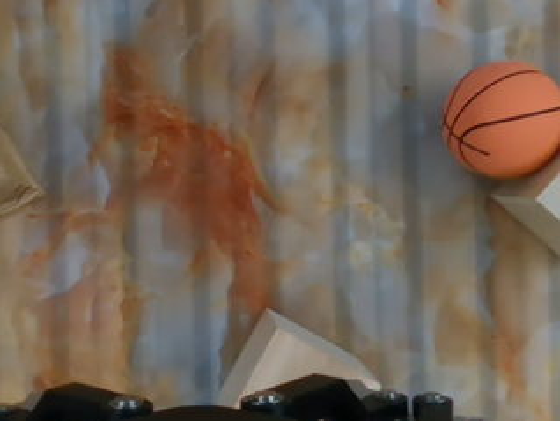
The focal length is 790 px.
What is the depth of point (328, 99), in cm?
45.0
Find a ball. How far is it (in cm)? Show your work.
Pixel: (506, 108)
Endpoints: (504, 62), (504, 178)
Size in pixels = 178 − 62 = 116 px
Physical size ≈ 5.9 cm
Distance = focal length × physical size / size in pixels = 790 × 5.9 / 116 = 40.2 cm
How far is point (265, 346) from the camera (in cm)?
40.5
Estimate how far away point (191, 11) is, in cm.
44.8
